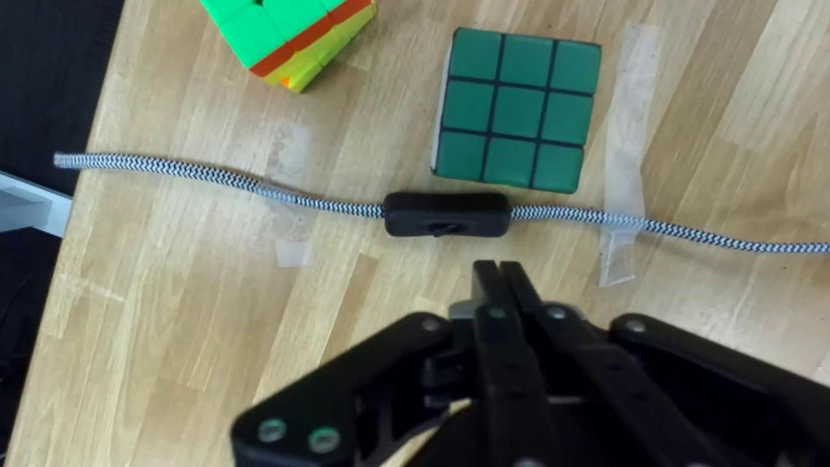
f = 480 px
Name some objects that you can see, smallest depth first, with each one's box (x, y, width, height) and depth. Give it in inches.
green rubik's cube: [201, 0, 176, 93]; 6.9 in
green rubik's cube: [432, 29, 169, 164]; 6.9 in
black inline cord switch: [383, 192, 129, 45]; 8.5 in
clear tape strip: [599, 24, 61, 263]; 8.9 in
black and white cord: [54, 153, 776, 101]; 9.2 in
clear tape strip: [266, 122, 47, 146]; 9.2 in

